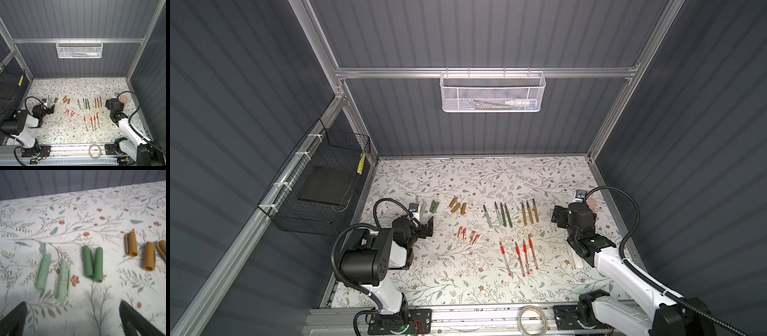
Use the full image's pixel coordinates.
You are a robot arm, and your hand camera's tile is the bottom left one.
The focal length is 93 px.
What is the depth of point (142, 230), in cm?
20.6
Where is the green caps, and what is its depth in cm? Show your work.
Location: (98, 263)
Edge pixels: (98, 282), (98, 247)
Size in the image = 282 − 247 = 35 px
Actual size ≈ 5.7 cm
Depth = focal length × actual size ÷ size in the image = 93 × 5.7 ÷ 35 = 15.1 cm
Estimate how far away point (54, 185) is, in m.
0.369
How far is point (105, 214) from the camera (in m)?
0.251
